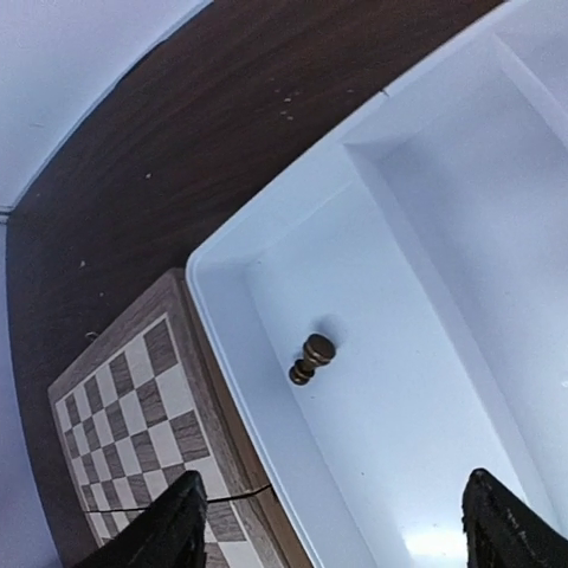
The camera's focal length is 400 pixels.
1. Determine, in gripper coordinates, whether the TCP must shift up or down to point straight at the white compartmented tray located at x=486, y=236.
Up.
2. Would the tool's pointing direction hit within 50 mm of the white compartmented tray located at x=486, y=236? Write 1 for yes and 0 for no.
0
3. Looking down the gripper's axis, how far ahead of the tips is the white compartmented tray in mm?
Approximately 94 mm.
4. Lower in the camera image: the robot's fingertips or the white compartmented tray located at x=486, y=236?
The robot's fingertips.
